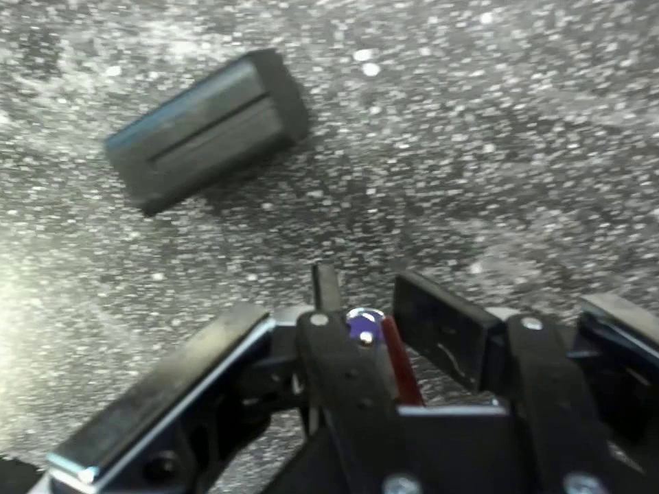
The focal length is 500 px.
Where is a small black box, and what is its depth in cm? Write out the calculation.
Pixel: (210, 131)
Endpoints: (119, 174), (299, 84)
Size in the image = √((299 - 119)² + (174 - 84)²) = 201 px
Actual size ≈ 9.3 cm
Distance from the camera = focal length × actual size / size in the image = 500 × 9.3 / 201 = 23.1 cm
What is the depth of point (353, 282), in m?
0.270
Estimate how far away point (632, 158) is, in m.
0.226
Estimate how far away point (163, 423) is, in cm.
8.9
